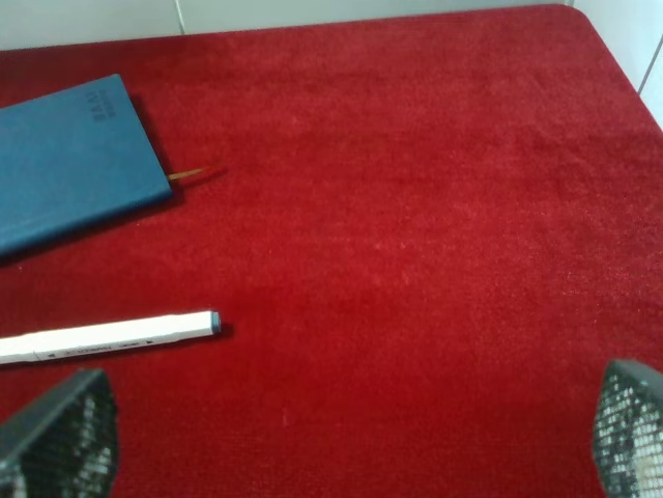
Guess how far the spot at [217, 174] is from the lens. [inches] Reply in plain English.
It's 20.5 in away.
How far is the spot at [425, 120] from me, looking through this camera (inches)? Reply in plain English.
It's roughly 22.0 in from the lens.
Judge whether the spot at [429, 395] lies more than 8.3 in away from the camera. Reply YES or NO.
YES
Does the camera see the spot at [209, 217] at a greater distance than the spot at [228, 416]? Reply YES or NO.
YES
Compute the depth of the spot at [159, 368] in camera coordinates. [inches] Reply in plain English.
Around 15.9 in.
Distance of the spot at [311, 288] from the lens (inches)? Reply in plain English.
It's about 17.4 in away.
